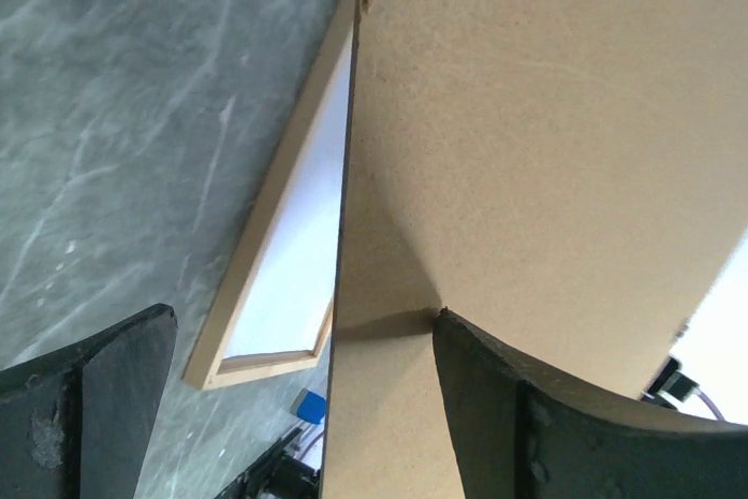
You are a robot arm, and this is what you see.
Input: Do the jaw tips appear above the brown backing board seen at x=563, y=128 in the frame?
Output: no
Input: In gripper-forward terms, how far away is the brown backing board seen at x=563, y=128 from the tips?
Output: 3.7 cm
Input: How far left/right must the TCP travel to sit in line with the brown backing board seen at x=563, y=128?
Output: right by 7.8 cm
